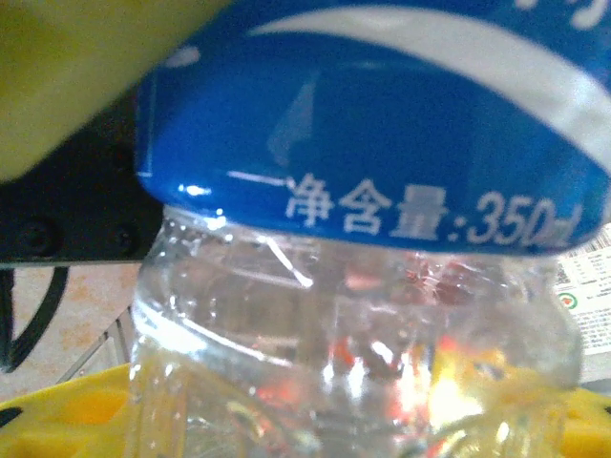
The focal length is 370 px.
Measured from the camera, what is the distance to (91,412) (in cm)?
6.3

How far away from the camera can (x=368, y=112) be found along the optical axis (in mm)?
64

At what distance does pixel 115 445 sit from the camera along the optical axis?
56 millimetres

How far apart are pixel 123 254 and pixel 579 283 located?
0.285 meters

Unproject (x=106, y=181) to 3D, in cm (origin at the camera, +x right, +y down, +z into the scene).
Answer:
(-3.8, -0.8, 7.0)

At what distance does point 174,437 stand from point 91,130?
0.054 m

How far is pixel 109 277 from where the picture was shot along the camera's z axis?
623mm

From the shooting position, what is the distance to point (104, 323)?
651mm

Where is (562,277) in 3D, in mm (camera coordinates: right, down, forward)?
(178, 36, 259)

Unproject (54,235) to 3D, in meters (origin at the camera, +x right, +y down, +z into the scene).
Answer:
(-0.041, 0.002, 0.060)

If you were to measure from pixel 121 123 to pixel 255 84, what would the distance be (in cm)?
2.9

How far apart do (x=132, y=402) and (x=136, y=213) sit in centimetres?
3.5

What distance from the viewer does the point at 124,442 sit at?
57 millimetres

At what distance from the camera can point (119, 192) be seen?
72 mm

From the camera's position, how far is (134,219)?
7.5 centimetres

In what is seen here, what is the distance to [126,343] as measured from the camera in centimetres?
59.9
